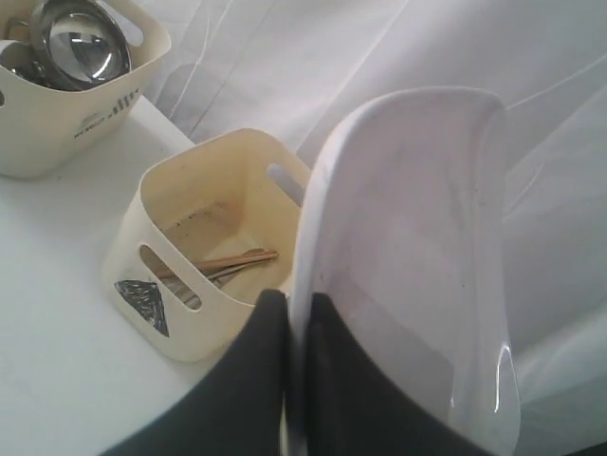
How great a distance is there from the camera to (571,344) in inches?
26.73

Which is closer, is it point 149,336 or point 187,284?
point 187,284

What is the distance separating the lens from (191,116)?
0.790 metres

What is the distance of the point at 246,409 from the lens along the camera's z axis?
0.070 metres

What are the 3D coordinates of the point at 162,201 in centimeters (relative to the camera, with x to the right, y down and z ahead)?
(-15.6, -0.4, 52.6)

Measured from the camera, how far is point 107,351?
1.578ft

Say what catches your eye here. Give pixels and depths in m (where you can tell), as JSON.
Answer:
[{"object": "chopsticks", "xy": [229, 259], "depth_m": 0.632}, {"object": "white plate", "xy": [417, 238]}]

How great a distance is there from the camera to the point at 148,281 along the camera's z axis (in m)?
0.442

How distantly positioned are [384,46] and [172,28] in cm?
34.5

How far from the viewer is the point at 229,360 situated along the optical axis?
8.5 centimetres

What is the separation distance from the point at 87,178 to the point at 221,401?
24.12 inches

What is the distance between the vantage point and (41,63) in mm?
530

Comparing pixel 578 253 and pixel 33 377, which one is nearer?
pixel 33 377

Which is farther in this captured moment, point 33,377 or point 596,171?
point 596,171

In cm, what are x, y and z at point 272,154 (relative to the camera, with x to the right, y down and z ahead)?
(-3.8, -6.8, 61.8)

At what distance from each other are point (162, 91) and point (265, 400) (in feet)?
2.592

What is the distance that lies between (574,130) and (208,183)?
0.453 m

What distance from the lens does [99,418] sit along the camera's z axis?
0.435 m
